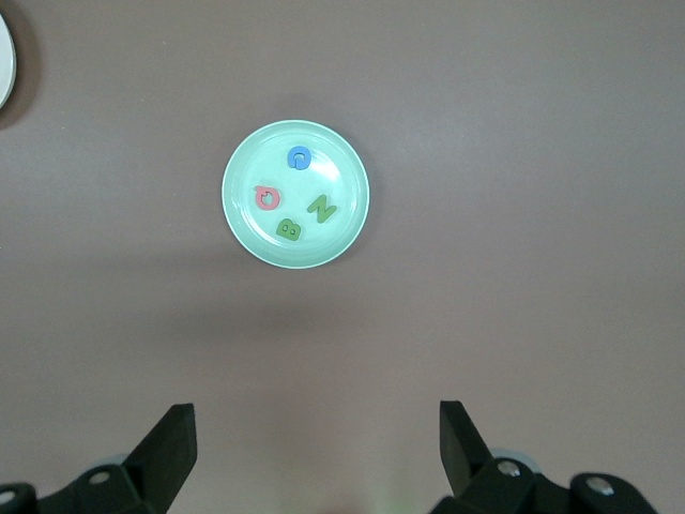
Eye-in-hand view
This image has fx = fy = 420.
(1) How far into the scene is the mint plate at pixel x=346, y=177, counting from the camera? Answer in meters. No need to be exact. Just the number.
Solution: 0.57
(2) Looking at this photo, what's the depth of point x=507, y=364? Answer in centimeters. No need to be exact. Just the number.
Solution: 62
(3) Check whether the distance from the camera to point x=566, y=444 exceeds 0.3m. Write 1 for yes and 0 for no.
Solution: 1
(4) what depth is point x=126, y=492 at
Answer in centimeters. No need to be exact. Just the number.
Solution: 10
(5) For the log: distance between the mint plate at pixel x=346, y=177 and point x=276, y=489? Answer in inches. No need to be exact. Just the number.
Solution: 20
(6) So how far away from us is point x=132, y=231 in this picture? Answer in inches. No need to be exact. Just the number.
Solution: 23
